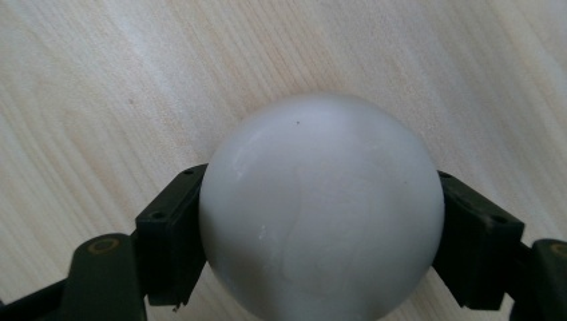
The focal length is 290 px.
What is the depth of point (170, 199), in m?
0.07
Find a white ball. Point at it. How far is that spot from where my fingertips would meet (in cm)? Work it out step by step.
Where the fingertips would meet: at (306, 177), depth ~ 11.2 cm
White ball: at (321, 214), depth ~ 6.6 cm
Ahead = object depth - fingertip depth = 6.6 - 11.2 = -4.6 cm
Right of the fingertips ~ 0.0 cm
Down from the fingertips ~ 0.6 cm
Straight-line distance = sqrt(ahead**2 + right**2 + down**2) = sqrt((-4.6)**2 + 0.0**2 + 0.6**2) = 4.6 cm
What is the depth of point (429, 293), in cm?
11.6
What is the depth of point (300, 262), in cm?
6.7
